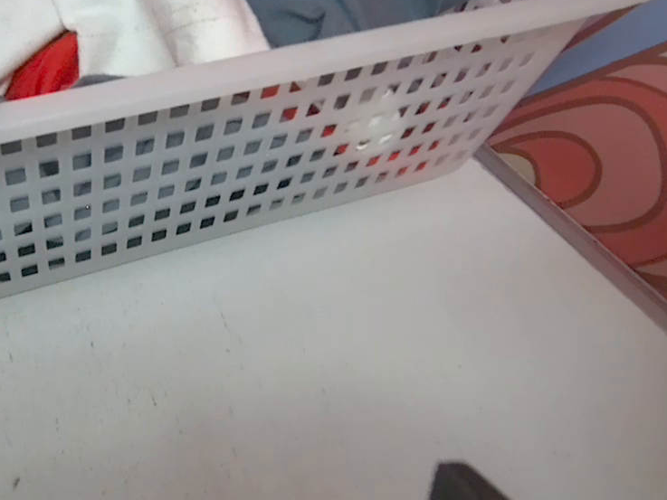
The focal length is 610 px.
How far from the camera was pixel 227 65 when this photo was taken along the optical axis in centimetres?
17.2

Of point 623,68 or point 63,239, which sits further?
point 623,68

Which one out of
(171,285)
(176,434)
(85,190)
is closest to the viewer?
(85,190)

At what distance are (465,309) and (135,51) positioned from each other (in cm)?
16.5

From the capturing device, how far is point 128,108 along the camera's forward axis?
0.504 feet

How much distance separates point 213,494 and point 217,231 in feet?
0.33

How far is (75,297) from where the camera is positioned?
23.5 centimetres

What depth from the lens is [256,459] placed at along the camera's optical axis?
0.21m

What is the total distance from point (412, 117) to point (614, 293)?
0.363 feet

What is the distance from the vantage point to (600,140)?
1.252 feet

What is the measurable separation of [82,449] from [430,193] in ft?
0.66

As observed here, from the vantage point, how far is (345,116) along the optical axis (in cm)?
22.9

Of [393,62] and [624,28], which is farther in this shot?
[624,28]

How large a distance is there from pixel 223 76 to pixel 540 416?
15.8cm

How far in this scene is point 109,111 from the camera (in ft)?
0.49

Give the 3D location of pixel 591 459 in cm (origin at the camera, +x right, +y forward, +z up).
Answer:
(7.6, 24.3, -6.0)

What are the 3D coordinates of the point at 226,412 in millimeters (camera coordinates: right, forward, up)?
(-39, 220, -53)

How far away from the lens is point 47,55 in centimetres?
21.7

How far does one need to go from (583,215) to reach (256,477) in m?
0.27

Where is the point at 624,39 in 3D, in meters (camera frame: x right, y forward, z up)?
(0.137, 0.353, 0.102)

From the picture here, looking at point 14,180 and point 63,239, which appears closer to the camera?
point 14,180

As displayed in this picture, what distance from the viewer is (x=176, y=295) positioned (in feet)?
0.81

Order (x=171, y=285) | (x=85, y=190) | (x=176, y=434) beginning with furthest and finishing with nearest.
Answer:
(x=171, y=285), (x=176, y=434), (x=85, y=190)
